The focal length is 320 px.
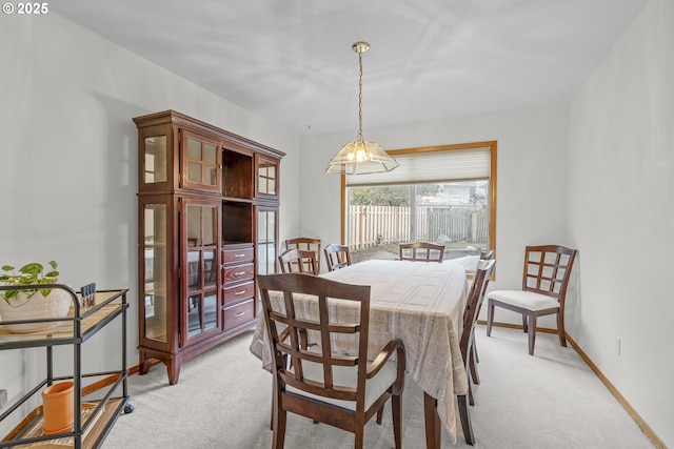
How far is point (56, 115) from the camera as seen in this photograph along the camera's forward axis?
83.0 inches

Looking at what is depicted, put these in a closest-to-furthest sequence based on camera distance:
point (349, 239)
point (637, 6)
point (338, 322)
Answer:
point (338, 322), point (637, 6), point (349, 239)

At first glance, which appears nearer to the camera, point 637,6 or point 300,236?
point 637,6

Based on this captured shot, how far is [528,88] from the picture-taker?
3197 mm

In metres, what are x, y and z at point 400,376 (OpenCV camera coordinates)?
(0.31, 0.75, 1.56)

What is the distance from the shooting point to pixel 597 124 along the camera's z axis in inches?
109

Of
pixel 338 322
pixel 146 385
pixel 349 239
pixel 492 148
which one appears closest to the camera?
pixel 338 322

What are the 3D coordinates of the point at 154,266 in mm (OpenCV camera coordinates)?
(-1451, 335, 2545)

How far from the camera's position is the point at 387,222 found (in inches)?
183

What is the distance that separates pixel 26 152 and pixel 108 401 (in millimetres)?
1585

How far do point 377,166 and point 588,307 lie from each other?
2.67 m

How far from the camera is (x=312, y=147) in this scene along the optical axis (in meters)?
4.88

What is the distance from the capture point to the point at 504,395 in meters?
2.29

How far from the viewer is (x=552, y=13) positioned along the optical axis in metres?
2.04

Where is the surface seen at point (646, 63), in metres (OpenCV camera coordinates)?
(1.94, -1.01, 2.02)

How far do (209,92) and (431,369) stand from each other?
3.27 metres

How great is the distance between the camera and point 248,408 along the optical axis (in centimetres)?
212

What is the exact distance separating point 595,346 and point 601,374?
0.83ft

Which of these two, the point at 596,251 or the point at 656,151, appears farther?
the point at 596,251

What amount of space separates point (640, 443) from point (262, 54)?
3557 millimetres

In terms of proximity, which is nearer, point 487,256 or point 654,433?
point 654,433

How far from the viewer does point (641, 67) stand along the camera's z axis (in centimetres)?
206

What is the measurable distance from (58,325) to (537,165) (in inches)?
172
